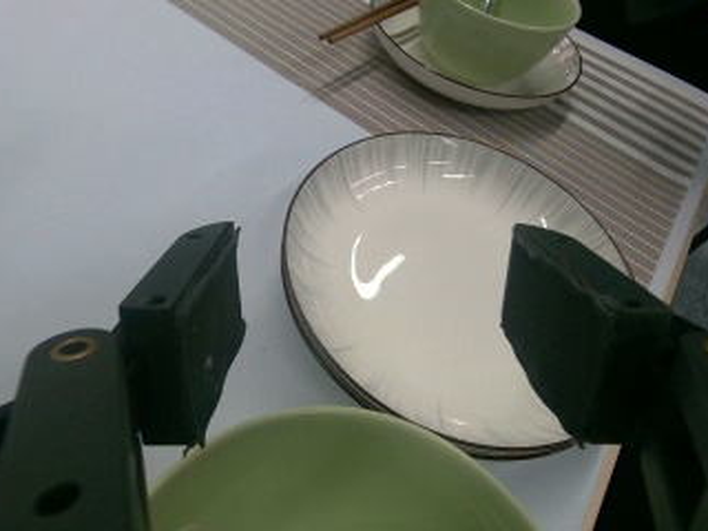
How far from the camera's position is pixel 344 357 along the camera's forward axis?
0.698 ft

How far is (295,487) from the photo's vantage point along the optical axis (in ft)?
0.495

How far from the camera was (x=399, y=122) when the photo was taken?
0.349m

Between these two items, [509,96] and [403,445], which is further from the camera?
[509,96]

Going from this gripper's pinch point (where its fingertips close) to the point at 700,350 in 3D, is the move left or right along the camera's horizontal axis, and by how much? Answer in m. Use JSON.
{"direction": "right", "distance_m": 0.041}

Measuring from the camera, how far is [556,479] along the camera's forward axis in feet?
0.721

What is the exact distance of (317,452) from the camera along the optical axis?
5.74 inches

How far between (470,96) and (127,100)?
0.237 meters

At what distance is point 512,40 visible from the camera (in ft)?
1.083

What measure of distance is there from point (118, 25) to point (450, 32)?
24.4 centimetres

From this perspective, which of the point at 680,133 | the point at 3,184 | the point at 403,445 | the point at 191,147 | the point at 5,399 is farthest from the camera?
the point at 680,133

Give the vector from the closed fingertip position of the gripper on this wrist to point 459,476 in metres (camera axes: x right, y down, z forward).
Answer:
(0.025, 0.062, 0.033)

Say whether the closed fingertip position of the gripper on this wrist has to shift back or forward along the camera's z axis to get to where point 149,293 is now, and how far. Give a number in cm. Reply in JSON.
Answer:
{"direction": "back", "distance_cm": 3.5}

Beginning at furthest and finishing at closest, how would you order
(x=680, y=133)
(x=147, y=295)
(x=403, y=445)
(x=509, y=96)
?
(x=680, y=133) > (x=509, y=96) > (x=403, y=445) > (x=147, y=295)

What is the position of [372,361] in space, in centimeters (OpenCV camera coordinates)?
(0.8, 4.4, 22.0)

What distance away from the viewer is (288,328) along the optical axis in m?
0.237

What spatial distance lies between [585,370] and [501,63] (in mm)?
326

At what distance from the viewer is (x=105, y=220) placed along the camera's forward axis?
0.251 m

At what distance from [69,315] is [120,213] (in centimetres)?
6.4

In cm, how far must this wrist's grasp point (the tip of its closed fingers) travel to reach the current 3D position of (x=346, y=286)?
13.0

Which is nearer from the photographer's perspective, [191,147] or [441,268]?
[441,268]

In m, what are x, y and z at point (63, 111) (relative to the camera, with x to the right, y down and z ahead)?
(-0.179, -0.095, 0.289)

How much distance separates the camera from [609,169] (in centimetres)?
37.0

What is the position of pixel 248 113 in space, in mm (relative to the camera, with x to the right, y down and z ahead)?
(-71, -103, 323)

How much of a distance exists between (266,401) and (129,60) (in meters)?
0.263

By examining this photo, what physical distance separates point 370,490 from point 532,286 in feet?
0.318

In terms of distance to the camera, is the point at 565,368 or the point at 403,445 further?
the point at 403,445
